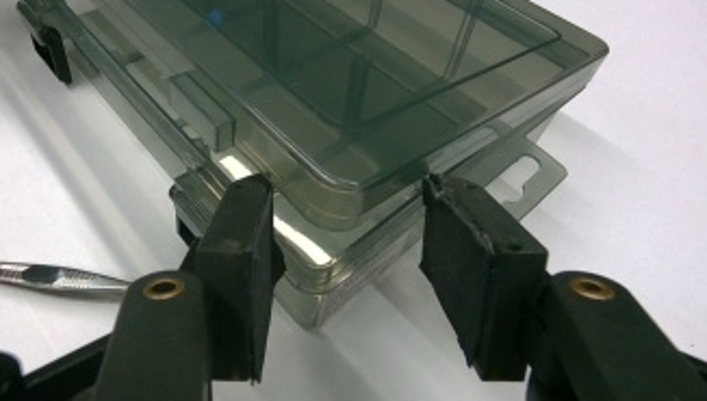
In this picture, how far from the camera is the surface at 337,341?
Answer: 139 mm
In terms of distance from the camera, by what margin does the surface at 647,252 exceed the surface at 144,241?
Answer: 26 mm
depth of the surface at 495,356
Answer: 77 mm
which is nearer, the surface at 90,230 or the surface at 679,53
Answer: the surface at 90,230
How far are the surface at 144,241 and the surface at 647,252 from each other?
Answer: 172 mm
